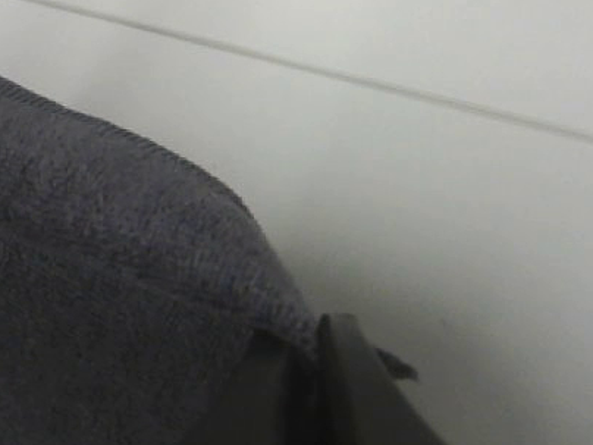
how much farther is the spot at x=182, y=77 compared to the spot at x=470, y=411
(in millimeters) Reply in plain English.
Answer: 84 mm, approximately.
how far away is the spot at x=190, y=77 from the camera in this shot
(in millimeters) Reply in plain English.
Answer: That's 352 mm.
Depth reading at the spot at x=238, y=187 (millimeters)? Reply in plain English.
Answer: I'd say 324 mm.
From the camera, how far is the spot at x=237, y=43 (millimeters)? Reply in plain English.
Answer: Estimated at 351 mm.
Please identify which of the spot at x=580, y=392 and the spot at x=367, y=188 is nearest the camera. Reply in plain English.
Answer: The spot at x=580, y=392, I think.
